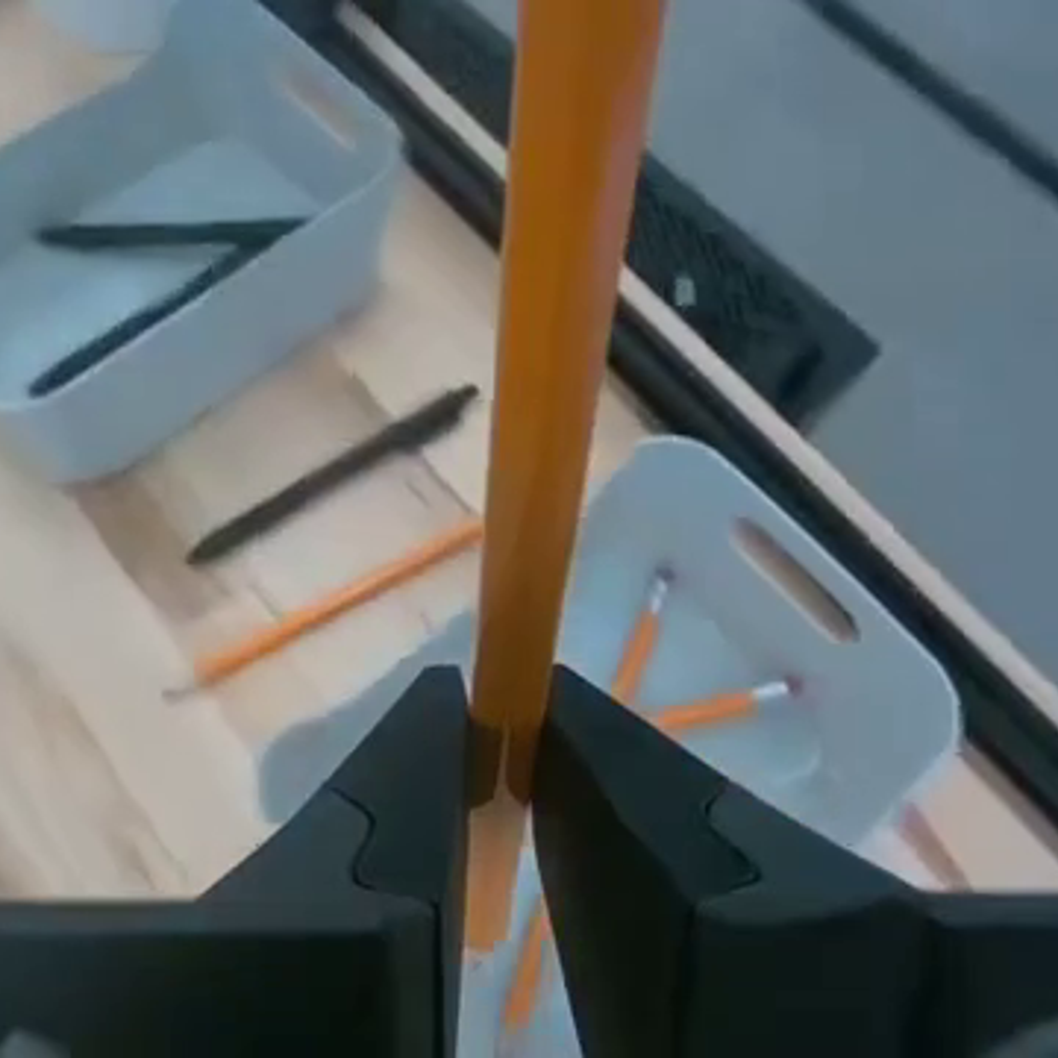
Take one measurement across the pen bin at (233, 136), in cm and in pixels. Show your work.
True span: about 14.4 cm
Edges: (70, 109), (254, 374)
Span in the image = sqrt((254 - 70)^2 + (374 - 109)^2) = 323 px
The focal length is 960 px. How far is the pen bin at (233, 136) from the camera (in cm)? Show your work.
Distance from the camera = focal length * true span / span in the image = 960 * 14.4 / 323 = 42.8 cm
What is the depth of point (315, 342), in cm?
43.4
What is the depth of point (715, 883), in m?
0.060
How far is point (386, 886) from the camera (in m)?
0.060
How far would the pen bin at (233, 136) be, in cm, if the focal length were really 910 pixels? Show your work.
Distance from the camera = focal length * true span / span in the image = 910 * 14.4 / 323 = 40.6 cm
